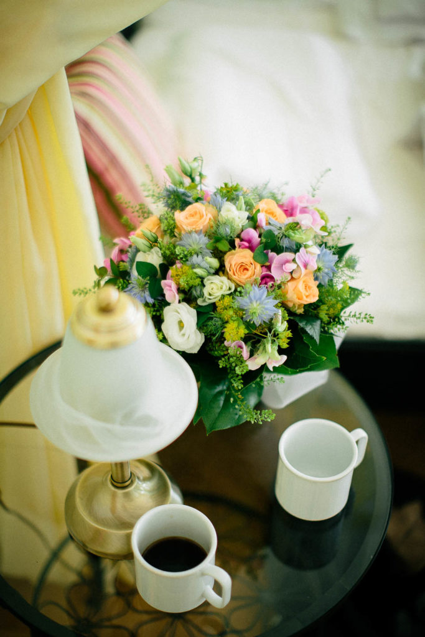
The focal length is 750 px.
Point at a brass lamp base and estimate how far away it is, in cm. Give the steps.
Location: (113, 504)
Edge pixels: (74, 539), (159, 466)
Size in the image = √((159 − 74)² + (539 − 466)²) = 112 px
Actual size ≈ 11.6 cm
Depth = focal length × actual size / size in the image = 750 × 11.6 / 112 = 77.7 cm
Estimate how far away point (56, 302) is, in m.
1.14
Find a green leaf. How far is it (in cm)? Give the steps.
Location: (222, 398)
Edge pixels: (193, 419), (260, 372)
Size in the image = √((260 − 193)² + (419 − 372)²) = 82 px
Actual size ≈ 8.8 cm
Depth = focal length × actual size / size in the image = 750 × 8.8 / 82 = 80.5 cm
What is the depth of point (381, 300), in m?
1.18
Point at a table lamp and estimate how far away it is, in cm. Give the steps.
Location: (112, 417)
Edge pixels: (112, 558), (114, 287)
Size in the image = √((114 − 112)² + (558 − 287)²) = 271 px
Actual size ≈ 22.4 cm
Depth = focal length × actual size / size in the image = 750 × 22.4 / 271 = 62.0 cm
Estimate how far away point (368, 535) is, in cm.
81.5
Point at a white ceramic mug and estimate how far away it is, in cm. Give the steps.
Location: (182, 580)
Edge pixels: (158, 506), (195, 607)
Size in the image = √((195 − 158)² + (607 − 506)²) = 108 px
Actual size ≈ 10.0 cm
Depth = focal length × actual size / size in the image = 750 × 10.0 / 108 = 69.4 cm
